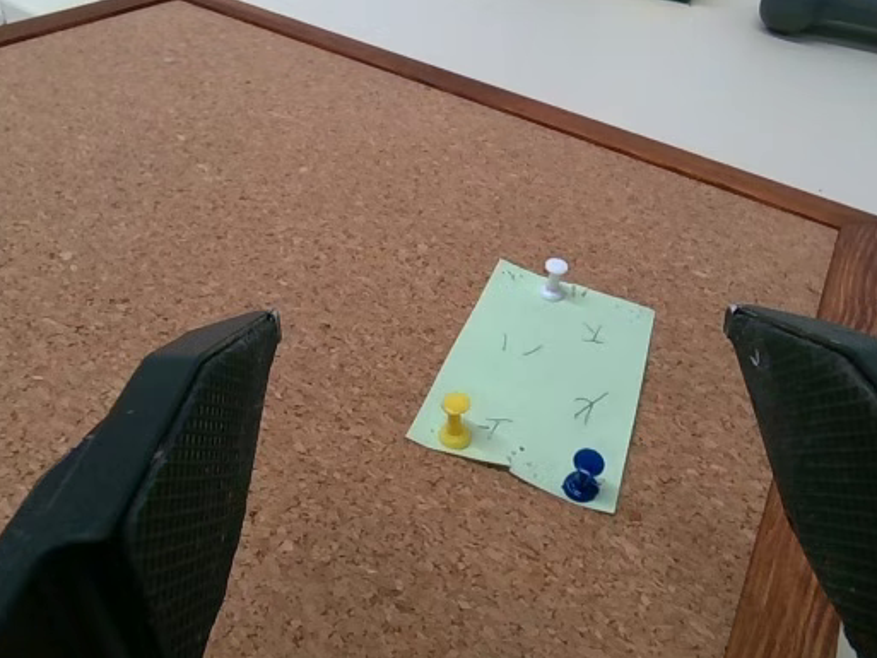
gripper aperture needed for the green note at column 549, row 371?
roughly 2.0 inches
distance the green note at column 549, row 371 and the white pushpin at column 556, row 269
roughly 1.3 inches
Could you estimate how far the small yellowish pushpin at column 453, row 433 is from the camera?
roughly 6.3 inches
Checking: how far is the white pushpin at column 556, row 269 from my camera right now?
roughly 7.8 inches
